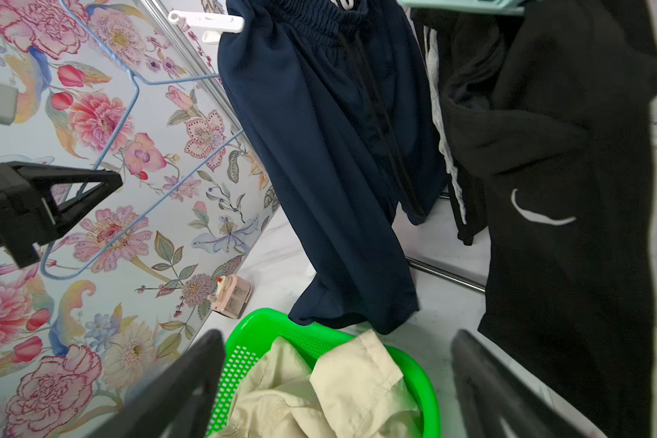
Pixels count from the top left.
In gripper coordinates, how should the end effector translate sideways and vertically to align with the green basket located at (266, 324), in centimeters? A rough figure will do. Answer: left: 13 centimeters, then down: 32 centimeters
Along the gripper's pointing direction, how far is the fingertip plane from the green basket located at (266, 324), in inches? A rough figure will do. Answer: ~11 inches
